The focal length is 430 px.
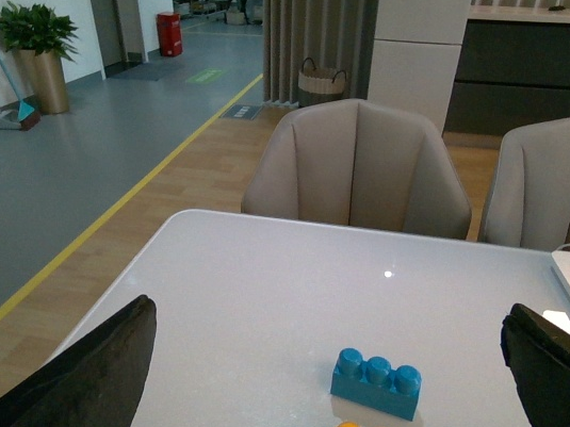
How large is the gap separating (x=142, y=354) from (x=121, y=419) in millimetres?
13

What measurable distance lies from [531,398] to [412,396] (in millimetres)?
384

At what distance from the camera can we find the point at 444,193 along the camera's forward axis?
81.0cm

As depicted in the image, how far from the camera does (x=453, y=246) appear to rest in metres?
0.786

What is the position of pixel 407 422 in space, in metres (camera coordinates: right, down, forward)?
(0.133, 0.227, 0.453)

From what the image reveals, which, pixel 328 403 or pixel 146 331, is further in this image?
pixel 328 403

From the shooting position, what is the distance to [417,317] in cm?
60.5

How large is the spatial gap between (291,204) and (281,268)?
0.675 feet

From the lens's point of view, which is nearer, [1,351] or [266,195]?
[266,195]

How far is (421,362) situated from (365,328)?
0.285ft

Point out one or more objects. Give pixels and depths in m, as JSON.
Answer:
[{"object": "blue brick", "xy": [376, 383], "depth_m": 0.445}]

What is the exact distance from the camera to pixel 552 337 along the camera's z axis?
0.083 meters

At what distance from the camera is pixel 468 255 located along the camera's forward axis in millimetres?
760

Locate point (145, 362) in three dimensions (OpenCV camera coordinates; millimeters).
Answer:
(-31, 33, 93)

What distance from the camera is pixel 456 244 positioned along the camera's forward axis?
0.793 meters

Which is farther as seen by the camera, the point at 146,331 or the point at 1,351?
the point at 1,351

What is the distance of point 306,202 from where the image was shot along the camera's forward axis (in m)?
0.890

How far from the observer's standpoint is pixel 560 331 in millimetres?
85
